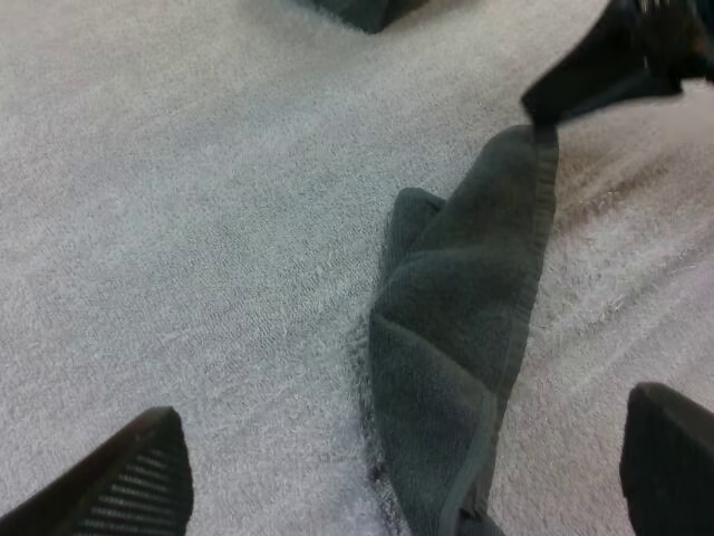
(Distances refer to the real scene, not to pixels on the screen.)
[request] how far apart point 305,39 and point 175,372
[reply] 0.301 m.
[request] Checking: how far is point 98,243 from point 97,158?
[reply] 0.072 m.
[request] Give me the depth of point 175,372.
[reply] 0.391 m.
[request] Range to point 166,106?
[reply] 0.498 m.
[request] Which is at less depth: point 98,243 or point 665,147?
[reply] Point 98,243.
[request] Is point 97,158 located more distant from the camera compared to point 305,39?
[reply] No.
